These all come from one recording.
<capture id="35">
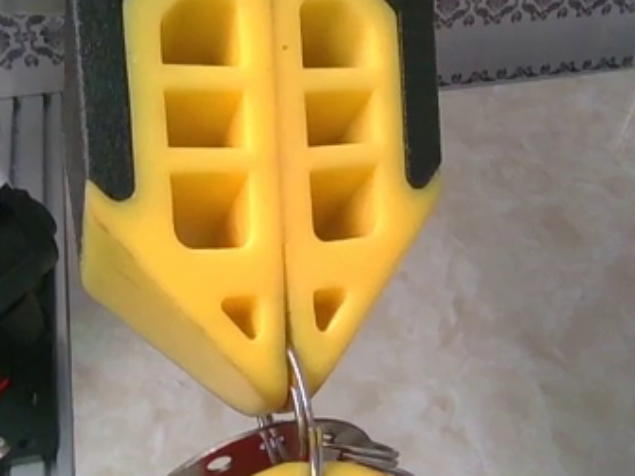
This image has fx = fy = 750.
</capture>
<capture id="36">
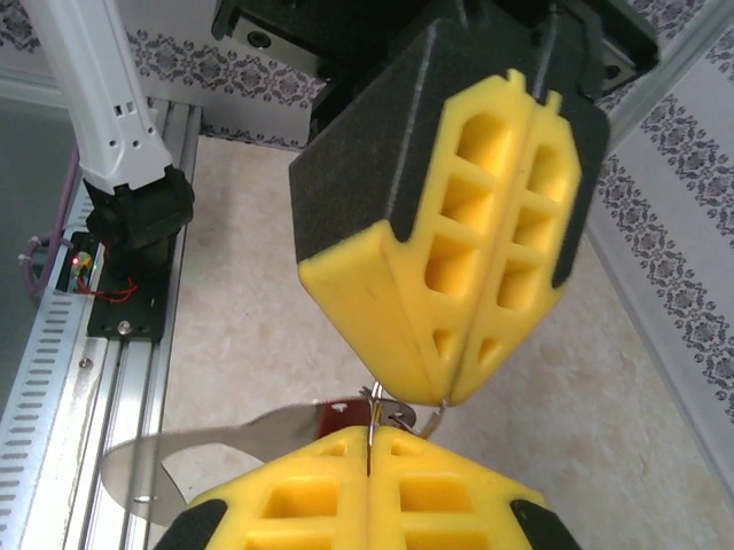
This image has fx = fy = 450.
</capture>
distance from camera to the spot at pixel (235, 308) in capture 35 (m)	0.102
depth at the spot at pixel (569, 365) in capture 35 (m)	0.576
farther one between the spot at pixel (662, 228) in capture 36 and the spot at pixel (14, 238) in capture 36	spot at pixel (662, 228) in capture 36
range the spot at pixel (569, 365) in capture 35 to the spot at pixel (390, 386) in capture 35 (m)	0.143
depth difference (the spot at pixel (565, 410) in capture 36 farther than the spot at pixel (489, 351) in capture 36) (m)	0.505
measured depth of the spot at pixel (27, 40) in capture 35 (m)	0.721
